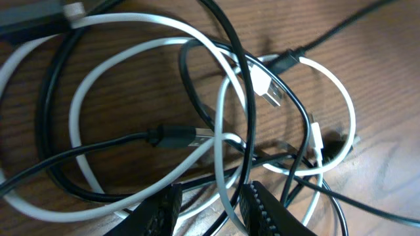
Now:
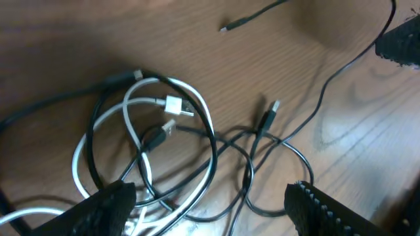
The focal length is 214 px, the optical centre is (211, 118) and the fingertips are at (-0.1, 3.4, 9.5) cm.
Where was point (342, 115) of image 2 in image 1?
[410, 160]
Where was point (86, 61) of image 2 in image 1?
out of view
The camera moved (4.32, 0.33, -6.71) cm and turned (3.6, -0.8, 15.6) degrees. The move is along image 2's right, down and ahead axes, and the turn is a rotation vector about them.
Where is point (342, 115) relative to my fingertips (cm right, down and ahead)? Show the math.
Match in image 1: (410, 160)
Lens distortion: small
With the camera's turn undone = (410, 160) rotated by (-3.6, 0.8, -15.6) degrees = (423, 118)
Shift in x = 423 − 342 = 81 px
Pixels from centre = 423 − 211 = 212 px
Depth = (focal length × move right − pixels from centre × move ahead) ÷ shift = (214 × 4.32 − 212 × (-6.71)) ÷ 81 = (924.48 − (-1422.52)) ÷ 81 = 2347 ÷ 81 = 29.0 cm
Right of the camera = (x − centre x) × depth ÷ focal length = (342 − 211) × 29.0 ÷ 214 = 17.8 cm
Down from the camera = (y − centre y) × depth ÷ focal length = (115 − 118) × 29.0 ÷ 214 = -0.4 cm
From the fingertips = (right, down, depth) − fingertips = (17.8, -0.4, 29.0) − (-0.1, 3.4, 9.5) = (17.9, -3.8, 19.5) cm
Would the fingertips close on that exact spot? no
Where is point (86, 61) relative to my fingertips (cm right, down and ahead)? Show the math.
Match in image 1: out of view, so can't triangulate
Depth ≈ 16.3 cm
Right of the camera ≈ -9.7 cm
Down from the camera ≈ -4.4 cm
From the fingertips = (right, down, depth) − fingertips = (-9.7, -4.4, 16.3) − (-0.1, 3.4, 9.5) = (-9.6, -7.8, 6.8) cm
Would the fingertips close on that exact spot? no
